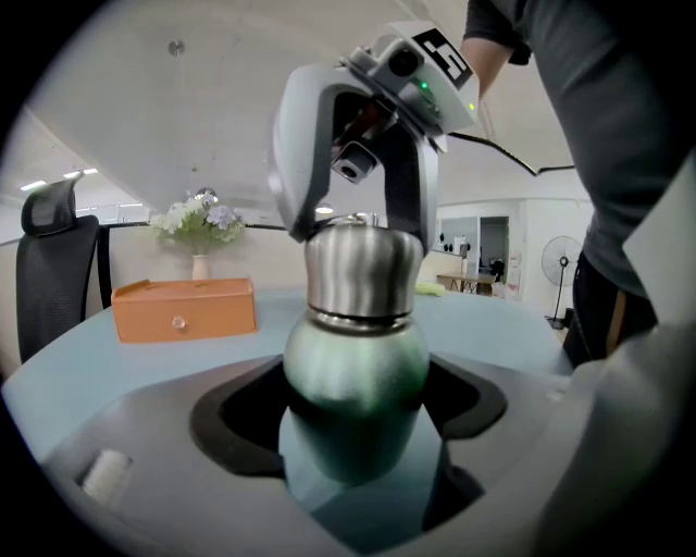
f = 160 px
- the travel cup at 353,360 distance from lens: 0.066 m
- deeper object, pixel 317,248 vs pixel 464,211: pixel 464,211
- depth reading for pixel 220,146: 2.261 m
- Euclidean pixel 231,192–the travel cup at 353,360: 5.761 m
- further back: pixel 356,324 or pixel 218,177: pixel 218,177
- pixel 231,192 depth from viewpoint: 3.880 m
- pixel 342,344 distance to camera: 0.069 m
